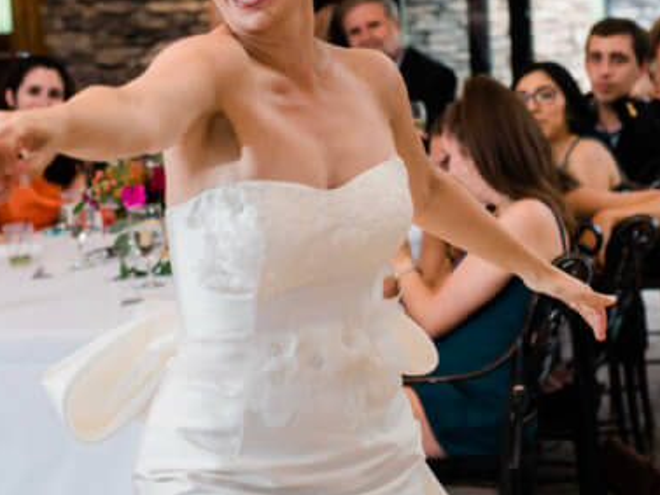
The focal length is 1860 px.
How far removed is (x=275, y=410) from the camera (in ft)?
8.57

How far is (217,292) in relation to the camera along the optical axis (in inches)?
103

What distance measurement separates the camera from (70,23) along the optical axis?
30.7 ft

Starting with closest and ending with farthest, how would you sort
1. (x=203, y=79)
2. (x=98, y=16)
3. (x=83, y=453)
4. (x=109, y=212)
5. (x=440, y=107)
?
(x=203, y=79)
(x=83, y=453)
(x=109, y=212)
(x=440, y=107)
(x=98, y=16)

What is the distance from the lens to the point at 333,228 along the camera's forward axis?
260 centimetres

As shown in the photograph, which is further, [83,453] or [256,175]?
[83,453]

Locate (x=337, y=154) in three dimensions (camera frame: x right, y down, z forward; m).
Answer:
(0.01, -0.13, 2.69)

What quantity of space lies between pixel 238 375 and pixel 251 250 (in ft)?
0.60

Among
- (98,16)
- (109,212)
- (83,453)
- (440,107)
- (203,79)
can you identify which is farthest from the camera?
(98,16)

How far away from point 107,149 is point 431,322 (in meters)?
2.16

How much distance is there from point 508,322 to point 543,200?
13.5 inches

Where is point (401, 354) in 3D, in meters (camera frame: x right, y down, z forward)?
(0.11, 0.16, 2.84)

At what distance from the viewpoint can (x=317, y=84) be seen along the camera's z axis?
2.74 meters

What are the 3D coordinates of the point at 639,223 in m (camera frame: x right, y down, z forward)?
(0.78, -0.06, 4.74)

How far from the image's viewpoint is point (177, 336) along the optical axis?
2901mm

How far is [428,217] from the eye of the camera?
303cm

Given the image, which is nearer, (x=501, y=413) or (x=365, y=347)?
(x=365, y=347)

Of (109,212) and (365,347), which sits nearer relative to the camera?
(365,347)

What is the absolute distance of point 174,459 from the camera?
8.67 feet

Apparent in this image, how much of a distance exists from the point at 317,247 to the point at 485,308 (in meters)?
1.65

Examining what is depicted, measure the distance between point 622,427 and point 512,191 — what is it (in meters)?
1.56

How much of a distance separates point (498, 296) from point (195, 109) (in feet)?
5.97

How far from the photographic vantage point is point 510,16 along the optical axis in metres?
9.13
